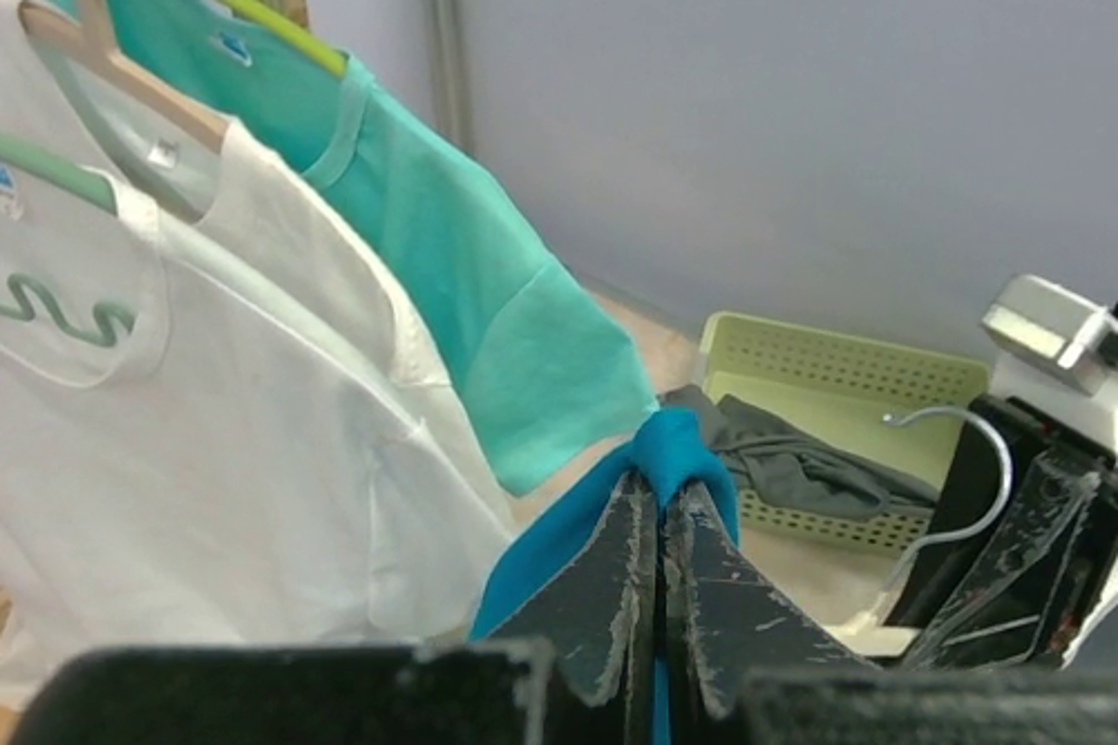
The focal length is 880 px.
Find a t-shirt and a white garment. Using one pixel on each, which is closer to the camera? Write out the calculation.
T-shirt: at (548, 374), depth ≈ 52.3 cm
White garment: at (215, 475), depth ≈ 45.6 cm
Comparison: 45.6 < 52.3
Closer: white garment
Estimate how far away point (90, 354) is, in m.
0.428
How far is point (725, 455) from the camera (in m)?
0.762
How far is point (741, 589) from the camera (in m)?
0.095
